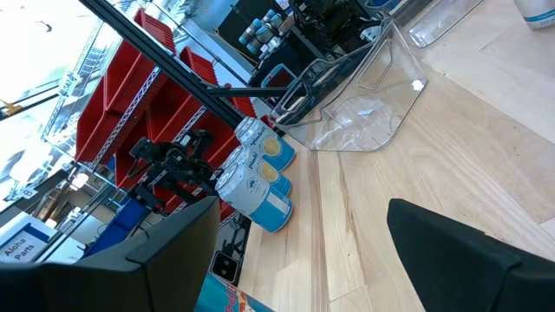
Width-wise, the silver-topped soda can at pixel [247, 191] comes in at 62 millimeters.
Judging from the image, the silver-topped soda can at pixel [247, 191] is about 126 millimeters long.
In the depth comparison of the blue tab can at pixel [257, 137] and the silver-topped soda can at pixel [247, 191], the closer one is the silver-topped soda can.
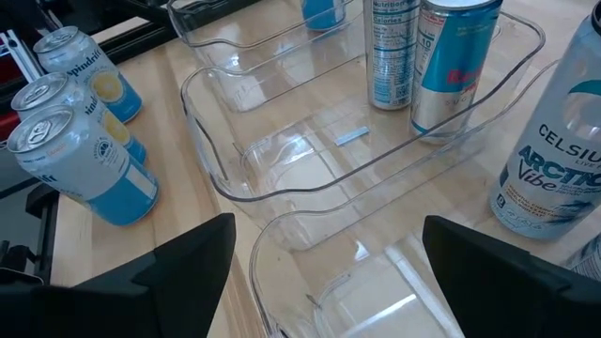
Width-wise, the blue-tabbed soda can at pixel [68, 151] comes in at 64 millimeters.
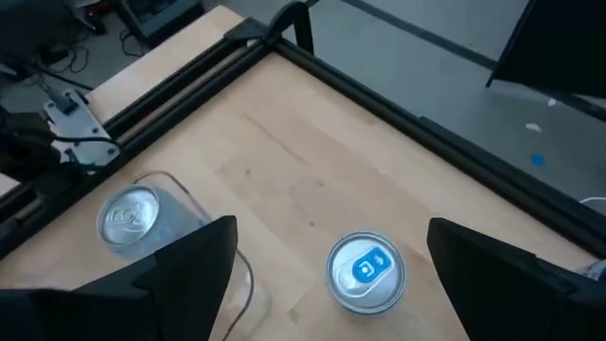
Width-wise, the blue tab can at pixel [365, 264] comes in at 50 millimeters.
